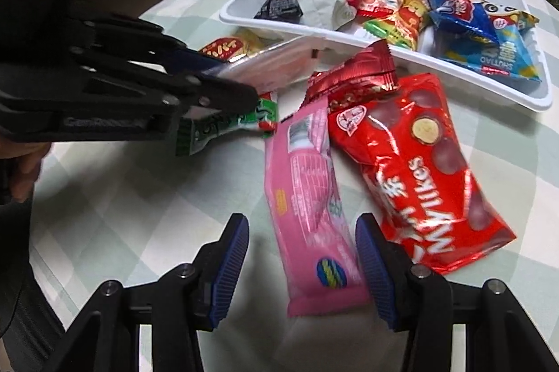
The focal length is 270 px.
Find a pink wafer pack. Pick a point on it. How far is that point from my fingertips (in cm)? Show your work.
Where the fingertips would meet: pixel (303, 225), depth: about 12.9 cm
Pink wafer pack: pixel (325, 279), depth: about 10.8 cm
Forward = object depth - fingertip depth = 10.8 - 12.9 = -2.1 cm
Right of the fingertips: about 1.0 cm
Down from the fingertips: about 1.9 cm
Straight-line distance = sqrt(forward^2 + right^2 + down^2) = sqrt((-2.1)^2 + 1.0^2 + 1.9^2) = 3.0 cm
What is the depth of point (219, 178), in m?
0.168
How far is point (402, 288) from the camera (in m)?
0.069
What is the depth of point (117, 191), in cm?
17.6
